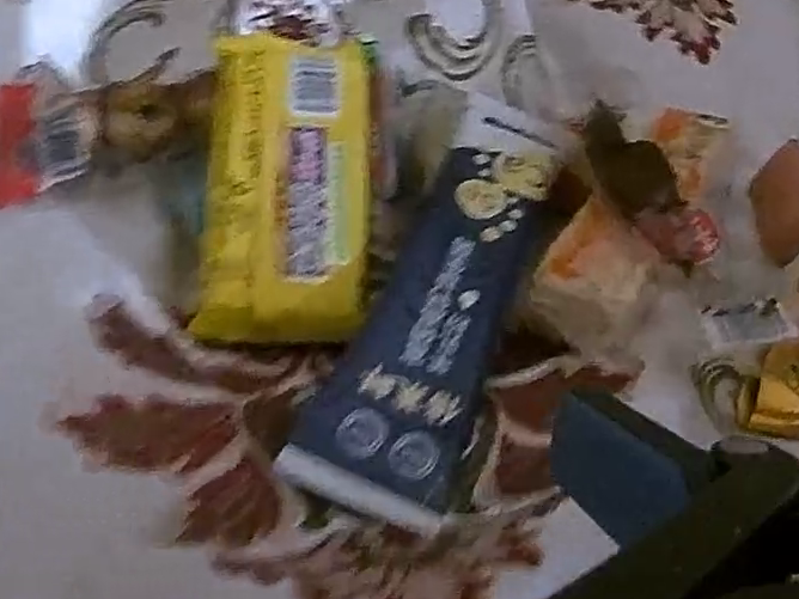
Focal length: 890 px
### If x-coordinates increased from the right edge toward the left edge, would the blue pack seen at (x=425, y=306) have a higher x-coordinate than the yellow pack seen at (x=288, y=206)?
No

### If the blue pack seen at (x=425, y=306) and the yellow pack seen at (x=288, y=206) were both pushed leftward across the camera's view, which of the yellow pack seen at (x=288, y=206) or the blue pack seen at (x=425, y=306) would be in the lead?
The yellow pack

